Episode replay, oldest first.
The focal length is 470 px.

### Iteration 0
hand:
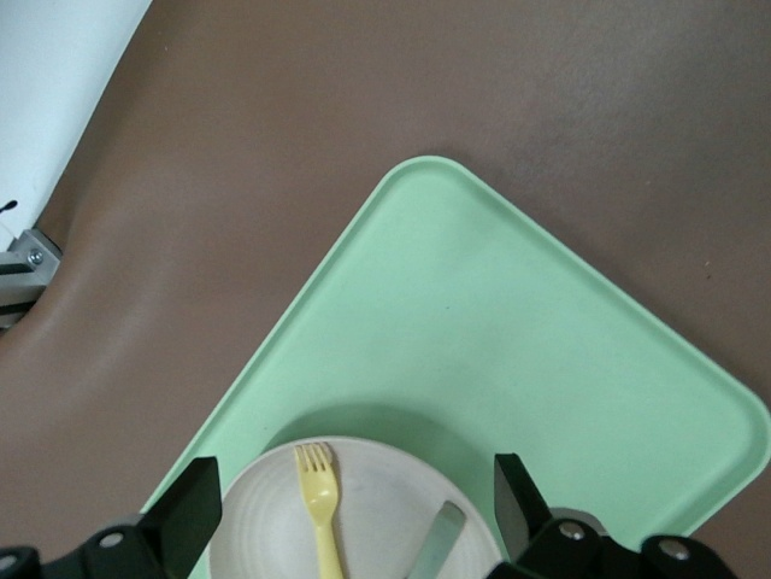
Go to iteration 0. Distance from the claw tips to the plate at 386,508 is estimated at 16.6 cm.

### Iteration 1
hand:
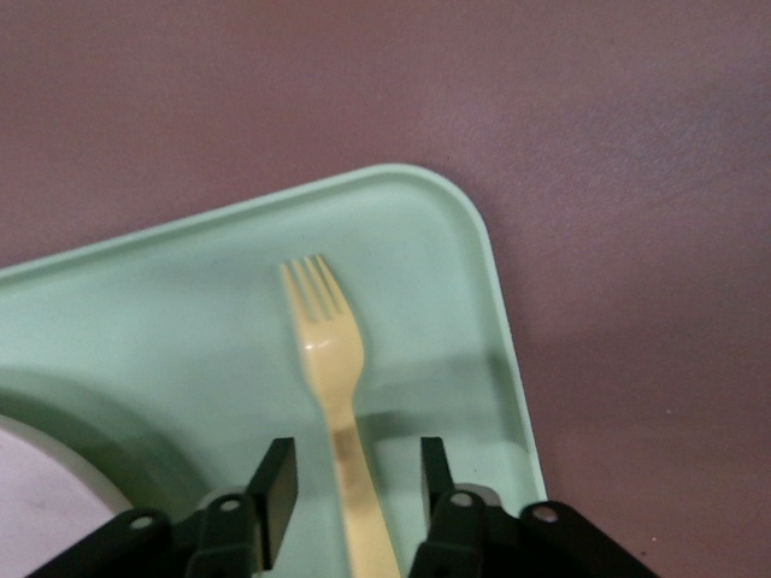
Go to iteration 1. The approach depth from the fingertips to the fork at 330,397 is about 0.8 cm.
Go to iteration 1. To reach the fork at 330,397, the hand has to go left.
